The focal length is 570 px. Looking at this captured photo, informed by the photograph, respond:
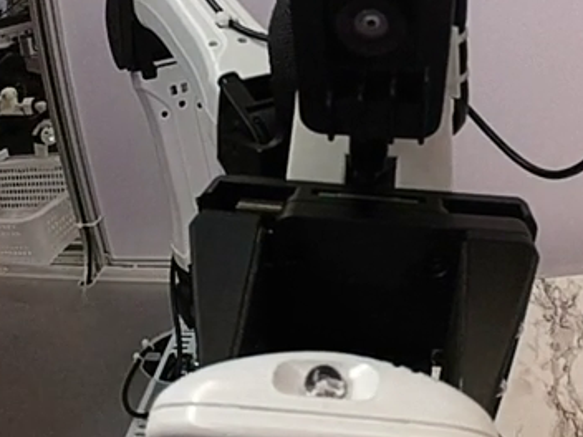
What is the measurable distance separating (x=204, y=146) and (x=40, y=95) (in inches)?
33.89

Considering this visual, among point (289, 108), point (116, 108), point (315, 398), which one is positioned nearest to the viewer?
point (315, 398)

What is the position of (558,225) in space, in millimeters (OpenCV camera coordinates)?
(382, 17, 758)

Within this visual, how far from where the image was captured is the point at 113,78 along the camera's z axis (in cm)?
73.4

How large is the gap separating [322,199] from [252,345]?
50mm

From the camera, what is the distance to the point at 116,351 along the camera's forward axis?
671 millimetres

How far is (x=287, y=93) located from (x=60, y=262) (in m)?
0.717

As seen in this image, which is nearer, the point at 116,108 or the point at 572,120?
the point at 572,120

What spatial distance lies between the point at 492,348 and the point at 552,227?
72.0 centimetres

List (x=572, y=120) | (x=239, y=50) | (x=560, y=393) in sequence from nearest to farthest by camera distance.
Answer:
(x=239, y=50)
(x=560, y=393)
(x=572, y=120)

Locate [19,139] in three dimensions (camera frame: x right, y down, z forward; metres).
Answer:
(-0.632, -0.170, 1.211)

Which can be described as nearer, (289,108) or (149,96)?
(289,108)

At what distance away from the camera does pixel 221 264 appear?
0.137 metres

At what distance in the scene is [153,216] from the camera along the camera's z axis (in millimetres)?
824

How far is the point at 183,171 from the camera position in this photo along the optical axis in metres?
0.510

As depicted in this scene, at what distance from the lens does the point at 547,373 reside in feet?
1.832

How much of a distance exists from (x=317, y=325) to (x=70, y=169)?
27.86 inches

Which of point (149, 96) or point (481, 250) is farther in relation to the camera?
point (149, 96)

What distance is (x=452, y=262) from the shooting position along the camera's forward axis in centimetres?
14.9

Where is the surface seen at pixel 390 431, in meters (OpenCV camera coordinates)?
(0.011, 0.025, 0.063)

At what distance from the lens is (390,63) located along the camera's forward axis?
0.392 ft

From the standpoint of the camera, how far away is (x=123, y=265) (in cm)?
85.0

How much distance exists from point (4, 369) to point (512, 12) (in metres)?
0.774
